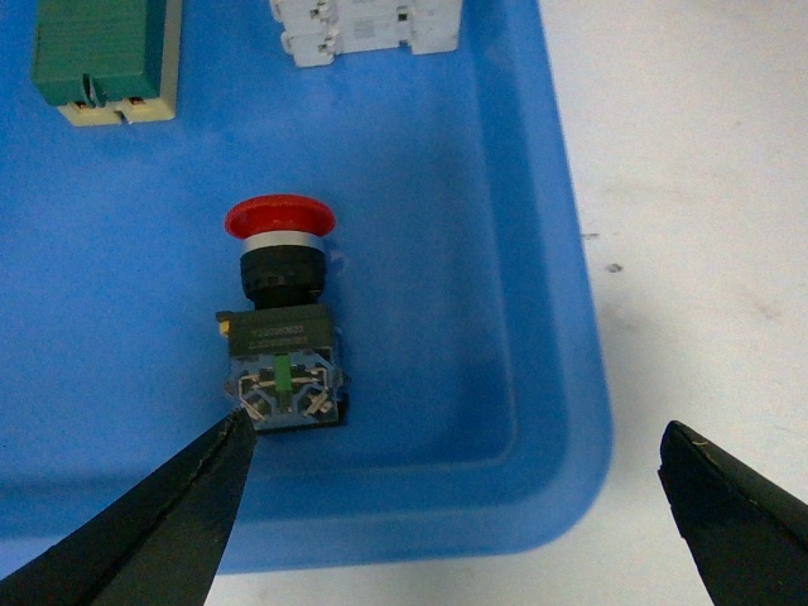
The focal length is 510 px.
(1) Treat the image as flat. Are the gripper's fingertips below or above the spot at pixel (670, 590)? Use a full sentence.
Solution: In the image, the gripper's fingertips are above the spot at pixel (670, 590).
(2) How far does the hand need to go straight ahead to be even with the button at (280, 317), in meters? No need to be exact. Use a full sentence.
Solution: The fingertips would draw level with the button at (280, 317) after a forward move of 0.06 m.
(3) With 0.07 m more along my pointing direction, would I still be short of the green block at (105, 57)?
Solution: yes
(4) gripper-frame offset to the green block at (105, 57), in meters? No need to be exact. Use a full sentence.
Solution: In the end effector's own frame, reaching the green block at (105, 57) takes a move of 0.12 m to the left, 0.06 m up and 0.13 m forward.
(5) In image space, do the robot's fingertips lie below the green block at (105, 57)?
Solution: Yes.
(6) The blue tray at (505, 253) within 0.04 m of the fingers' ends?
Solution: no
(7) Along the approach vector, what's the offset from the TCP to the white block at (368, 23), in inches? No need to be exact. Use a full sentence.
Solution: The approach depth from the fingertips to the white block at (368, 23) is about 6 in.
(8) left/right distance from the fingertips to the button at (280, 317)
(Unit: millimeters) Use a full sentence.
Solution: The arm's lateral step to align the jaws with the button at (280, 317) is 47 mm to the left.
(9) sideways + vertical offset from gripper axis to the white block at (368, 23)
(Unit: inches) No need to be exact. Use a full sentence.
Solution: The in-plane displacement from the gripper axis to the white block at (368, 23) amounts to 1 in to the left and 3 in up.
